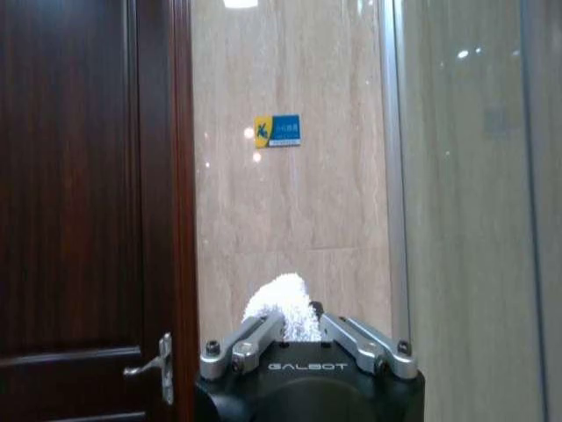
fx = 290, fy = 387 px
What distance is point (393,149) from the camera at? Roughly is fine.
I'd estimate 74 centimetres.
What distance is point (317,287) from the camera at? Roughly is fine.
I'd estimate 75 centimetres.
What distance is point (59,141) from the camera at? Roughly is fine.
I'd estimate 83 centimetres.
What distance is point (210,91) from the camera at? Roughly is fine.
I'd estimate 76 centimetres.
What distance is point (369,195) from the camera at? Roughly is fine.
I'd estimate 76 centimetres.
